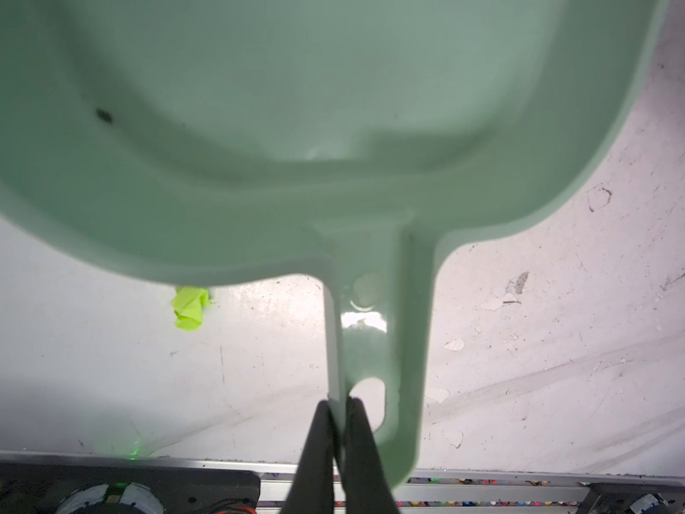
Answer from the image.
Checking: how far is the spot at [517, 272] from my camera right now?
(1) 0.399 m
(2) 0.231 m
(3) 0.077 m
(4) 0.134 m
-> (2)
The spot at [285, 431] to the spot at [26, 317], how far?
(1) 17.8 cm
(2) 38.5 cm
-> (1)
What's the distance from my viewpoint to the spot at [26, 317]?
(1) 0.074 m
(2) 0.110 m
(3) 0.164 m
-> (3)
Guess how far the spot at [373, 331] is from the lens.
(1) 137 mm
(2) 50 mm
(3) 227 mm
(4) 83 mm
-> (4)
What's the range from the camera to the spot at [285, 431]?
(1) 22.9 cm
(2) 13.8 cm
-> (1)
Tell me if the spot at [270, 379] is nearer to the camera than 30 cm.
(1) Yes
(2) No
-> (1)
